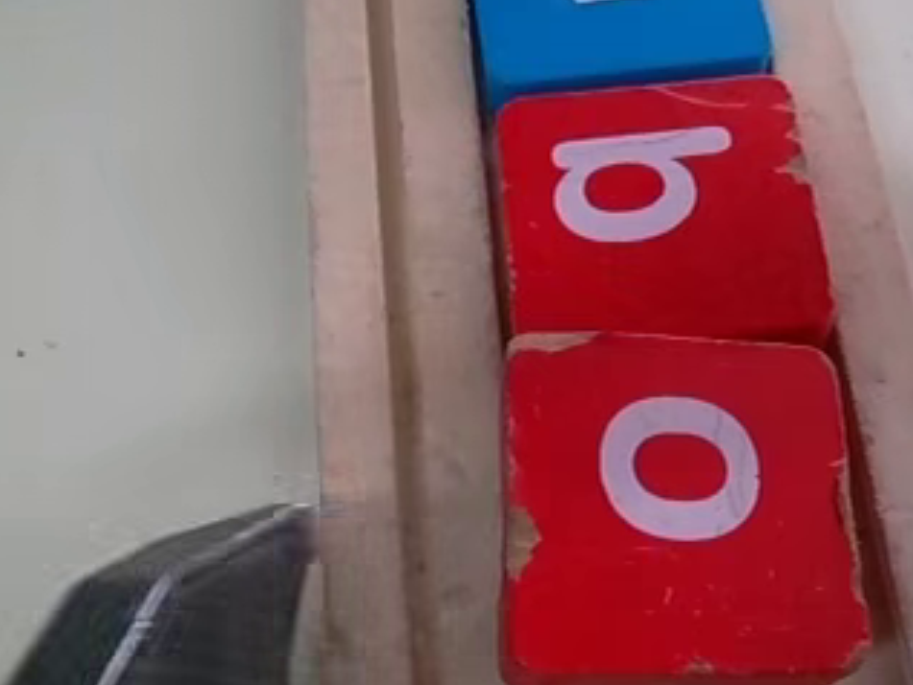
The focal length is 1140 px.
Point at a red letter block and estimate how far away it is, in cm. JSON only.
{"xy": [678, 464], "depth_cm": 9.9}
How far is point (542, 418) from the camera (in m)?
0.101
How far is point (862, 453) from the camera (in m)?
0.109
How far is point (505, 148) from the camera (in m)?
0.117
